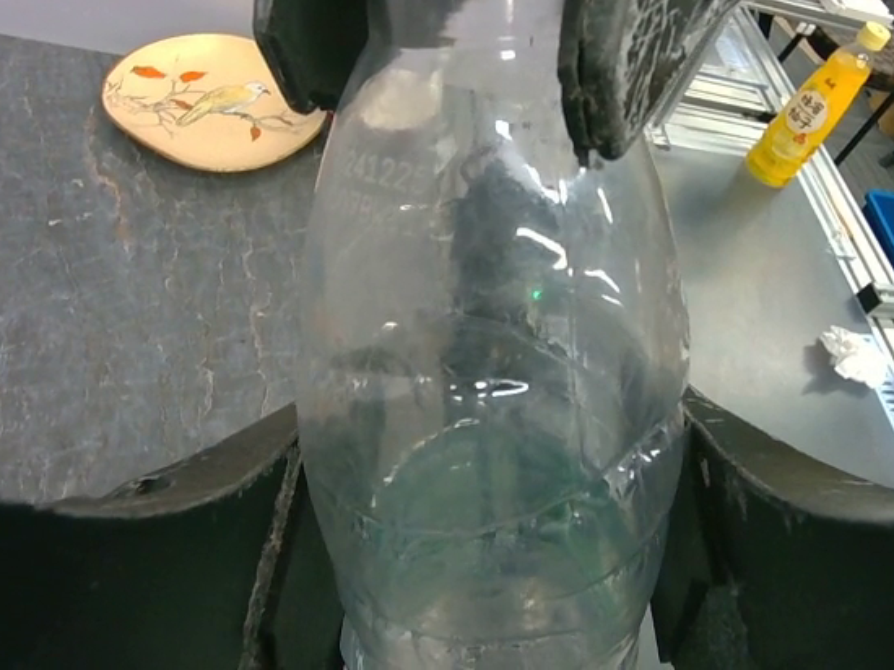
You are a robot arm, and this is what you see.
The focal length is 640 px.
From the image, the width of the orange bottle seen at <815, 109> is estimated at 6 centimetres.
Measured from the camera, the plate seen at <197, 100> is 64 centimetres away.
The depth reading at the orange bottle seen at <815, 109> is 76 centimetres.
